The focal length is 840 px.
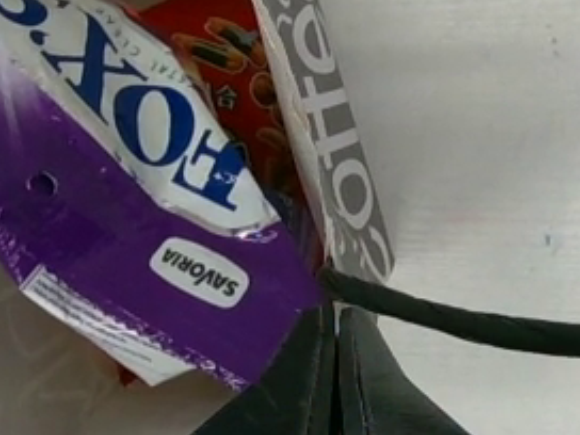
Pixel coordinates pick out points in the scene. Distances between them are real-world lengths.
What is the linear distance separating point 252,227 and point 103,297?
0.04 m

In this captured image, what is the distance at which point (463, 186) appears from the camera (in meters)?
0.33

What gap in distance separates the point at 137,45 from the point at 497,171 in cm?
17.1

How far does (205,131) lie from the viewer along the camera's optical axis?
0.679 feet

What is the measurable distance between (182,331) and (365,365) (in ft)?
0.30

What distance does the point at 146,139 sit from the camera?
203 mm

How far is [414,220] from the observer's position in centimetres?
33.8

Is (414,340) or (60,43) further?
(414,340)

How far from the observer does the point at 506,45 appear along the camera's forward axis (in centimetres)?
31.7

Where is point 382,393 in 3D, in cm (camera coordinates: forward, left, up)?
(10.2, -1.1, -2.2)

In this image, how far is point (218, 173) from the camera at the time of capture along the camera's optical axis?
0.676ft

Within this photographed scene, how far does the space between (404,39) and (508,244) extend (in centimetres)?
9.1

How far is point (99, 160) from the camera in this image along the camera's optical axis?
0.649 feet

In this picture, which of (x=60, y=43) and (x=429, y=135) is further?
(x=429, y=135)

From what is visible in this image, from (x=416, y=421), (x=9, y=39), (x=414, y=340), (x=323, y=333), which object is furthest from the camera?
(x=414, y=340)

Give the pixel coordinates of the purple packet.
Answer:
[73,171]

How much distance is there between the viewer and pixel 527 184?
326 mm

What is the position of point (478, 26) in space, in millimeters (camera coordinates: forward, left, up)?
(317, -72, 73)

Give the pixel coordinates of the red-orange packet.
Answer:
(222,54)
